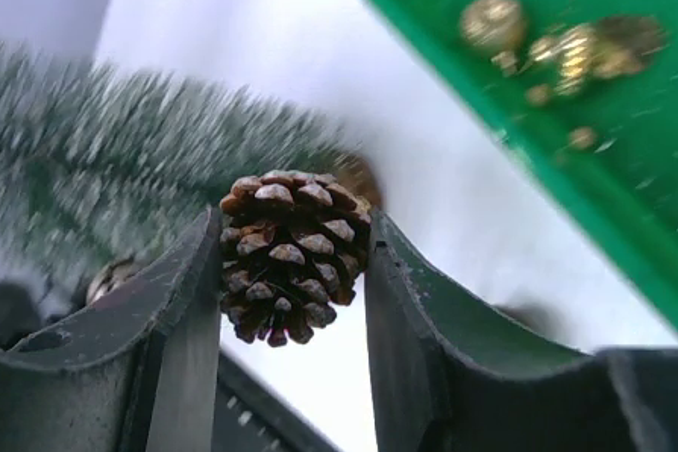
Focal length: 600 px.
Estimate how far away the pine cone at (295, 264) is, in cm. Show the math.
Real size: about 3.8 cm
Opposite edges: (294, 171), (296, 340)
Size in the image = sqrt((296 - 294)^2 + (340 - 171)^2) = 169 px
Distance = focal length * real size / size in the image = 600 * 3.8 / 169 = 13.5 cm
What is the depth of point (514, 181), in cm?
33.3
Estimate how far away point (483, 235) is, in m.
0.341
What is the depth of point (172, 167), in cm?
30.2
